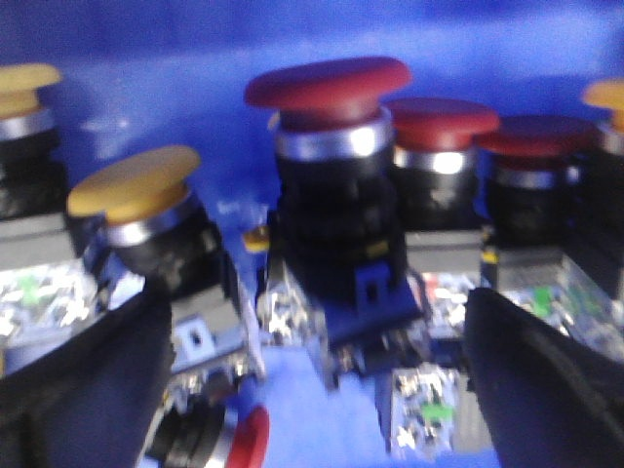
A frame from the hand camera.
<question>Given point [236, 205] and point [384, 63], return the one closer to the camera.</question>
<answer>point [384, 63]</answer>
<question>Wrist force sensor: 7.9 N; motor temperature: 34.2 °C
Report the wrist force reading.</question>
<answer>The wrist force sensor reads 7.9 N.</answer>
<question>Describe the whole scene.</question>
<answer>Several push-button switches with mushroom-shaped tops, some red and some yellow, lie against a blue surface. They have black bodies with silvery collars, and some have clear or grey housings at the base. Dark, blurry gripper fingers show at the lower left and lower right.</answer>
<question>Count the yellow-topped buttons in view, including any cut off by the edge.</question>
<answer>There are three yellow-topped buttons in view.</answer>
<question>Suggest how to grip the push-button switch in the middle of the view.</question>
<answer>Grasp its black body gently from both sides.</answer>
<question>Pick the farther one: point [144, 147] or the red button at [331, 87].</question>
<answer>point [144, 147]</answer>
